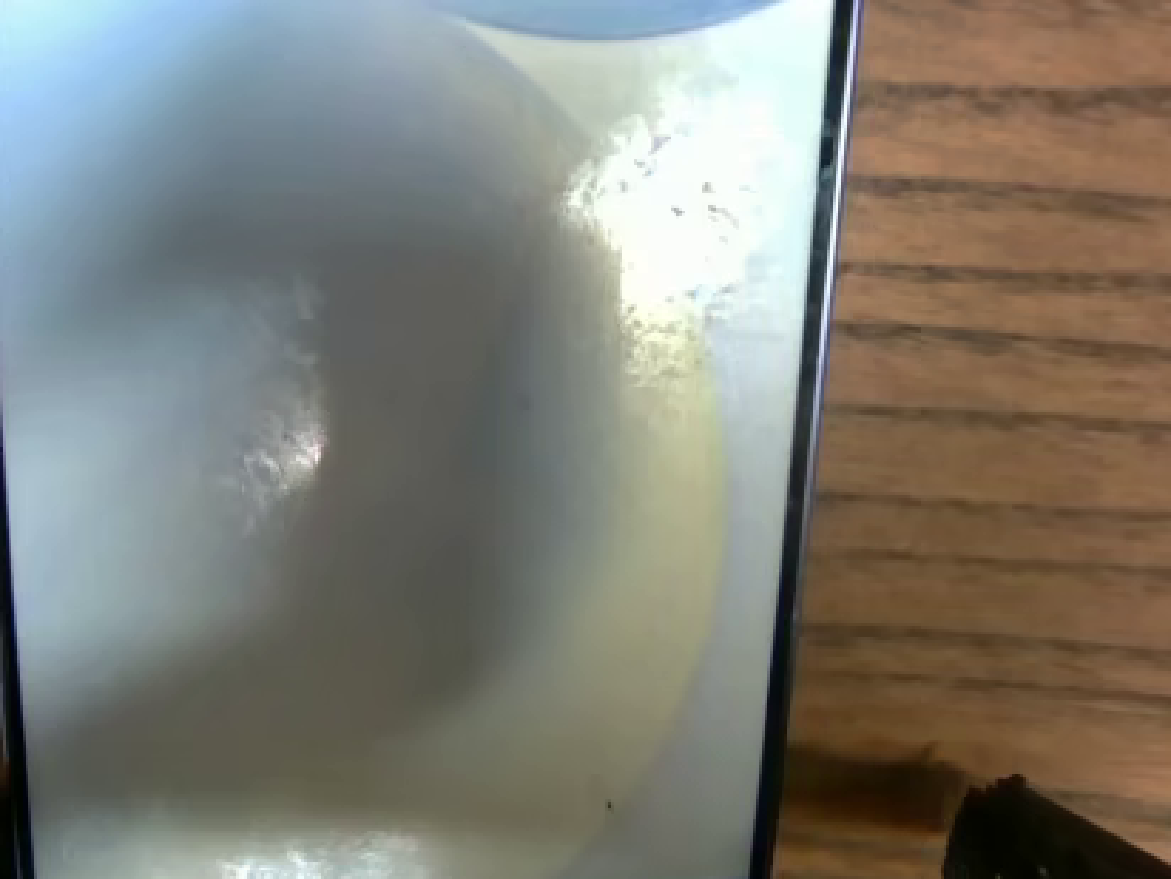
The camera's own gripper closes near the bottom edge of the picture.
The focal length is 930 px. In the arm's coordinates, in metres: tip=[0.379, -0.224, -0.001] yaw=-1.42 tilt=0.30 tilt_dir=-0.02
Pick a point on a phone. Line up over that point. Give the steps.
Phone: at (405, 243)
Spot straight below the gripper: (458, 823)
Offset right in the image ≈ -0.005 m
Offset up in the image ≈ 0.059 m
Image right, in the arm's axes = (cos(yaw), sin(yaw)) = (cos(-1.42), sin(-1.42)) = (0.150, -0.989)
Image up, in the arm's axes = (-sin(yaw), cos(yaw)) = (0.989, 0.150)
Move = offset right · image right + offset up · image up = -0.005 · (0.150, -0.989) + 0.059 · (0.989, 0.150) = (0.058, 0.014) m
Target = tip + move = (0.379, -0.224) + (0.058, 0.014) = (0.437, -0.210) m
Length of the move = √(0.058² + 0.014²) = 0.060 m
Already lined up (within 0.02 m)? 0.060 ≥ 0.02, so no
